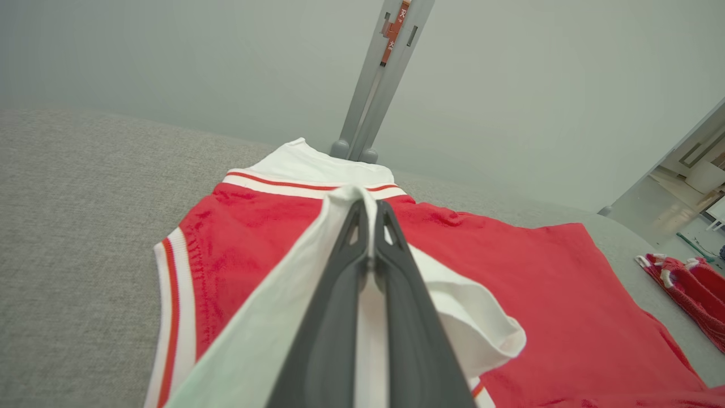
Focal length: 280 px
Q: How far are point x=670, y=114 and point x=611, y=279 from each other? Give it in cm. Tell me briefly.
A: Straight line: 81.2cm.
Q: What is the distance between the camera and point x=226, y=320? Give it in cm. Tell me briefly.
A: The depth is 13.4cm.
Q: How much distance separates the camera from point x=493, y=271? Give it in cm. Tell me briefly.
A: It's 23.4cm away.
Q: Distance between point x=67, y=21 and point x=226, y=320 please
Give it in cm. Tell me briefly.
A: It comes to 57.7cm.
